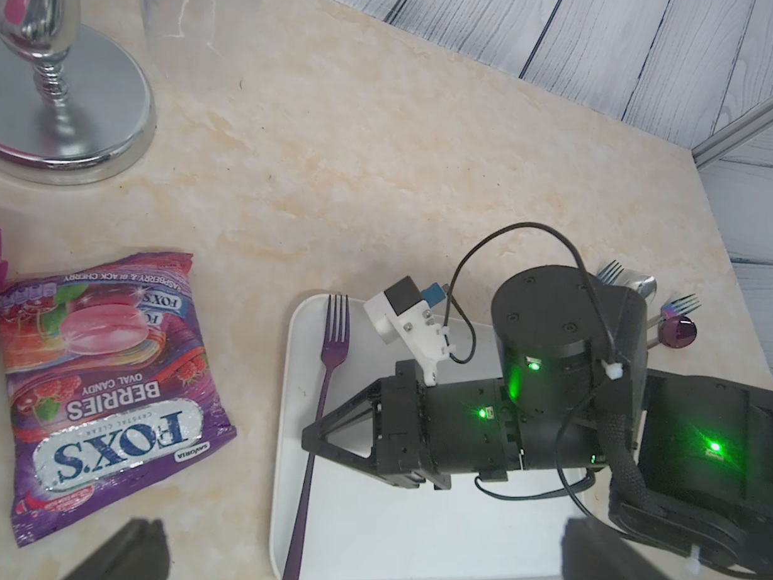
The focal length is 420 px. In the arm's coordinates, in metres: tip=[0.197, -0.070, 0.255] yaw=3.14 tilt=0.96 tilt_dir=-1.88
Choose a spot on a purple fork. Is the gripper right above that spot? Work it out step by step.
Purple fork: at (335, 347)
Going straight down, the gripper lands at: (214, 503)
Gap right in the image ~ 0.085 m
Gap up in the image ~ 0.112 m
Image right, in the arm's axes = (cos(yaw), sin(yaw)) = (cos(3.14), sin(3.14)) = (-1.000, 0.002)
Image up, in the arm's axes = (-sin(yaw), cos(yaw)) = (-0.002, -1.000)
Move = gap right * image right + gap up * image up = 0.085 * (-1.000, 0.002) + 0.112 * (-0.002, -1.000) = (-0.085, -0.112) m
New position = tip + move = (0.197, -0.070) + (-0.085, -0.112) = (0.112, -0.182) m
Distance to move = sqrt((-0.085)**2 + (-0.112)**2) = 0.141 m
Lined up (within 0.02 m)? 0.141 >= 0.02, so no
